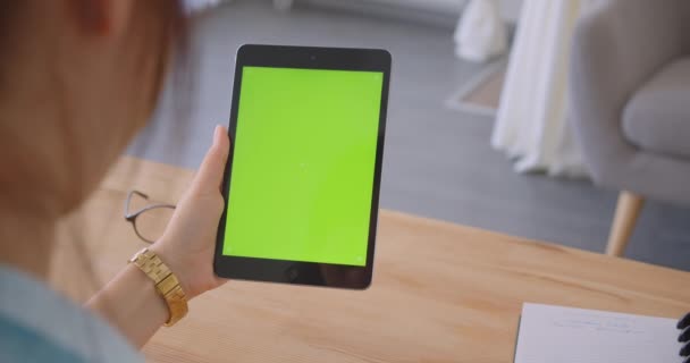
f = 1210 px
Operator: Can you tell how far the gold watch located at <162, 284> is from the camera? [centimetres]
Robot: 98.1
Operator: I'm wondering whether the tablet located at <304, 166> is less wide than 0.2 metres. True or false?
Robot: True.
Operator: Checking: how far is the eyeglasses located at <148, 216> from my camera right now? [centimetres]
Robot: 119.1
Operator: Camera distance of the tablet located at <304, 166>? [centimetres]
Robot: 104.0
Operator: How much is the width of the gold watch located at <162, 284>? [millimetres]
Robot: 19
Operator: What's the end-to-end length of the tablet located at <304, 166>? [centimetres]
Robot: 20.2
